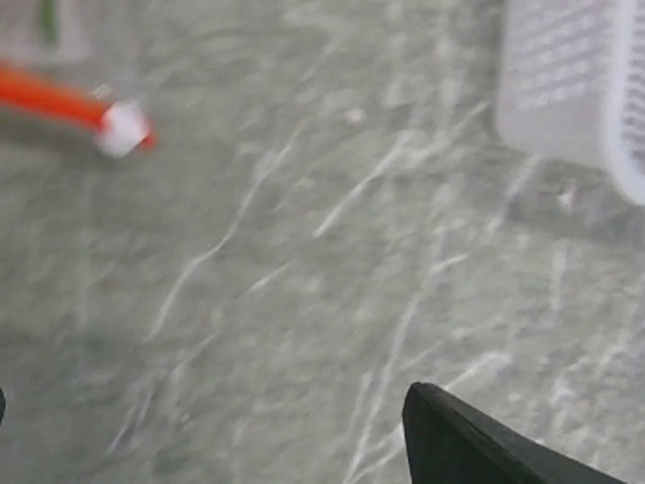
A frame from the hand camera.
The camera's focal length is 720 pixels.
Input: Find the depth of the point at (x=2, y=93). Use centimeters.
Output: Relative to the camera, the point at (x=2, y=93) sits at a depth of 21.7 centimeters.
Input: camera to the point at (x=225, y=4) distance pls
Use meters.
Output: The point at (x=225, y=4) appears at a camera distance of 0.341 meters.
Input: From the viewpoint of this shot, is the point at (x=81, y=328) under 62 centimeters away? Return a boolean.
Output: true
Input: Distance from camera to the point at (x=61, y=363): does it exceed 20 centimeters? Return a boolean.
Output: true
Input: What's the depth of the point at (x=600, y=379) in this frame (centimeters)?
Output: The camera is separated from the point at (x=600, y=379) by 52.0 centimeters.
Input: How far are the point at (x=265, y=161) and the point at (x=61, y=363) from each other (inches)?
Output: The distance separating the point at (x=265, y=161) and the point at (x=61, y=363) is roughly 5.4 inches.
